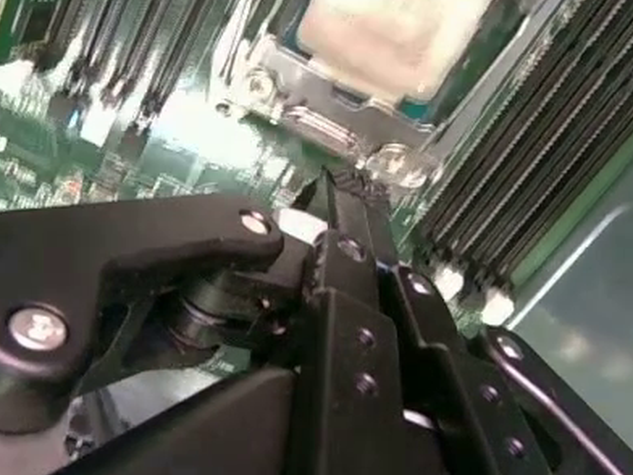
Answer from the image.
The range offset of the point at [171, 380] beyond the point at [444, 115] is 67mm.
When the point at [100, 270] and the cpu cover at pixel [272, 68] are compared by distance to the camera, the closer is the point at [100, 270].
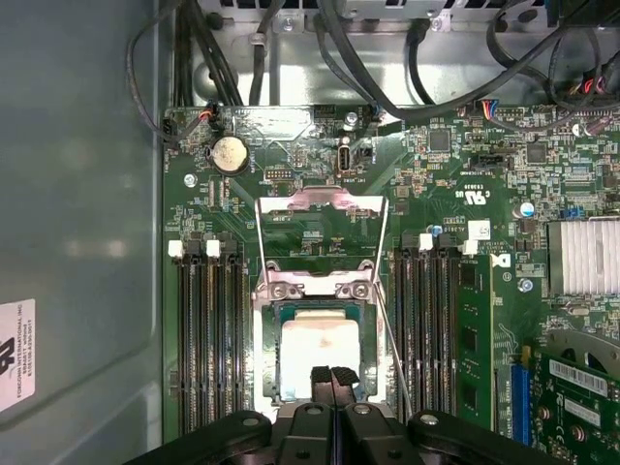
The range offset of the point at [560, 278] beyond the point at [47, 450] is 89mm.
